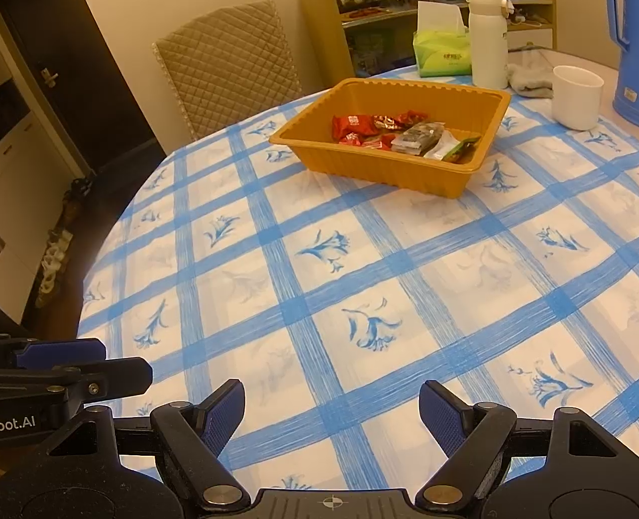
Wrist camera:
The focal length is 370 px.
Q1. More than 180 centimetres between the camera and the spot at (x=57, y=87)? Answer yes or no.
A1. yes

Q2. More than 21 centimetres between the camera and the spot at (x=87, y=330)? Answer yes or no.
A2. yes

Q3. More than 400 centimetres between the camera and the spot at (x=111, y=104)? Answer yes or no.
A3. no

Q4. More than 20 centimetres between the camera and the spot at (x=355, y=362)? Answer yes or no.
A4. yes

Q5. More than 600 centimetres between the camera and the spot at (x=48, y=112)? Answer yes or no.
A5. no

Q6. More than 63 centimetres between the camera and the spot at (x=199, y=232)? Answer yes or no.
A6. no

